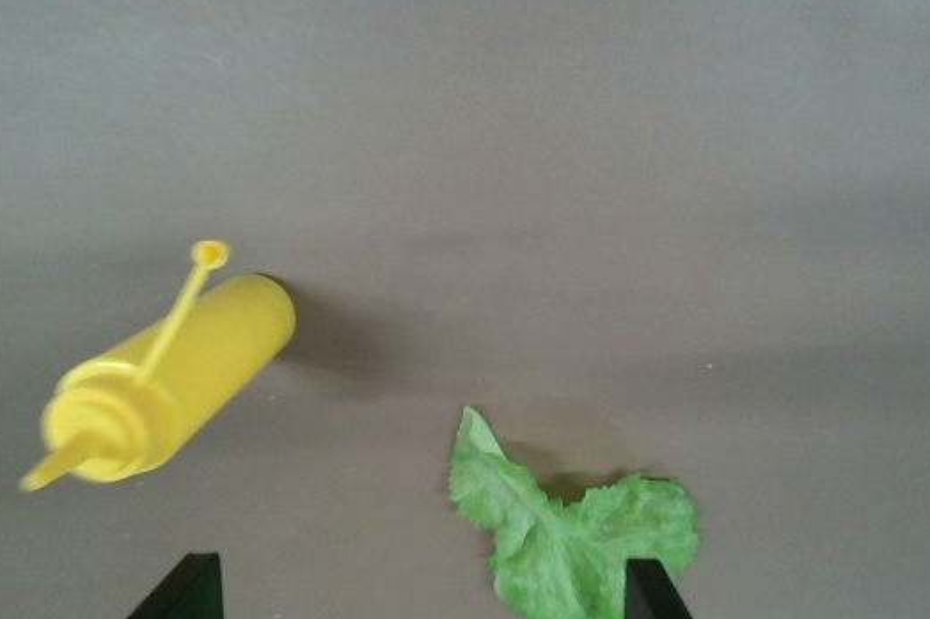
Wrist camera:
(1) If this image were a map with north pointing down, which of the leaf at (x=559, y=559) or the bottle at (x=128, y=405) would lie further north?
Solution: The leaf
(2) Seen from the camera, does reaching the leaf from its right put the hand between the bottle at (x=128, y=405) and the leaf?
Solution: No
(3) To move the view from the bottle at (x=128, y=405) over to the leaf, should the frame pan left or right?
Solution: Right
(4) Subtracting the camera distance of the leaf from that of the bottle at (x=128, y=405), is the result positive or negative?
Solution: Negative
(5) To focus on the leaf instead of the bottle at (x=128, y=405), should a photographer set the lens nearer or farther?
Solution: Farther
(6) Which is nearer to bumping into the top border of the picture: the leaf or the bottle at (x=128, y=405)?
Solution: The bottle
